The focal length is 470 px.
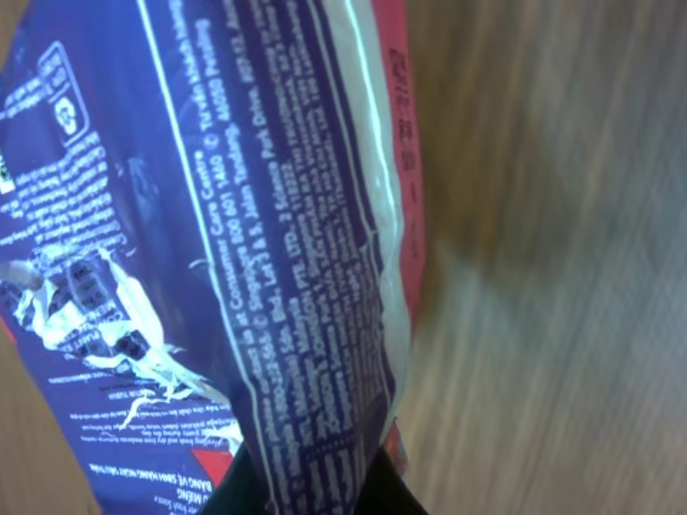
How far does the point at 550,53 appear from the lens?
12.5cm

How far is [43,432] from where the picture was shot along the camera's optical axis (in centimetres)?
27.3

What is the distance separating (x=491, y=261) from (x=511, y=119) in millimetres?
43

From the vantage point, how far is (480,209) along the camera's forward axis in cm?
14.4

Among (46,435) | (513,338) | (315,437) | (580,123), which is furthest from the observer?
(46,435)

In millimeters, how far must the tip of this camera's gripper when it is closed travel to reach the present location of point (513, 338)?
87

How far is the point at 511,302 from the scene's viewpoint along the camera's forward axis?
0.495 ft

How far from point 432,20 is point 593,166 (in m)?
0.060

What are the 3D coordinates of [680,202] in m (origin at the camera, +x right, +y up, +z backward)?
(0.089, 0.015, -0.128)

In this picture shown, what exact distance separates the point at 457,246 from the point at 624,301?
0.163 feet

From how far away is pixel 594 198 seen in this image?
0.134 metres

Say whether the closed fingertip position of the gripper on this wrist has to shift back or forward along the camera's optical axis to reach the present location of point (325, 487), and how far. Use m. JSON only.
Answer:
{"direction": "back", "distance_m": 0.035}

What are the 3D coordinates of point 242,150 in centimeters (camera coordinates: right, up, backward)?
(-1.3, 1.3, -5.8)

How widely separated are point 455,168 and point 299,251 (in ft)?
0.310

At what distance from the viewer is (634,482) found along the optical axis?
158mm

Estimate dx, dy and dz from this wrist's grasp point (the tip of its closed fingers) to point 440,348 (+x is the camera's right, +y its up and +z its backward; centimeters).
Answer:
(4.0, 0.3, -6.9)

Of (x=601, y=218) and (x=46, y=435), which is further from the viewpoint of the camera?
(x=46, y=435)

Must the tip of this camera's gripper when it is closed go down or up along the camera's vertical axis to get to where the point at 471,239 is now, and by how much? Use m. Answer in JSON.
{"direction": "up", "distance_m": 0.040}

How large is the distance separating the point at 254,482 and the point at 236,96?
0.050m

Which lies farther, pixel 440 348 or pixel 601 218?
pixel 440 348

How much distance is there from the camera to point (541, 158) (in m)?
0.135

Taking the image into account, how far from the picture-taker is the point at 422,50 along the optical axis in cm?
13.4

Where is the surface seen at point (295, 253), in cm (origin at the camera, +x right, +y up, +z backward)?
(-0.6, 0.0, -6.0)

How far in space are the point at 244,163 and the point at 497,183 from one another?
0.331 feet

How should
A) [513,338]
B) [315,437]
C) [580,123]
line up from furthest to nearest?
[513,338] → [580,123] → [315,437]

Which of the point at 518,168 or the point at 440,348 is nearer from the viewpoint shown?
the point at 518,168

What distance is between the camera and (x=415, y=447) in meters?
0.183
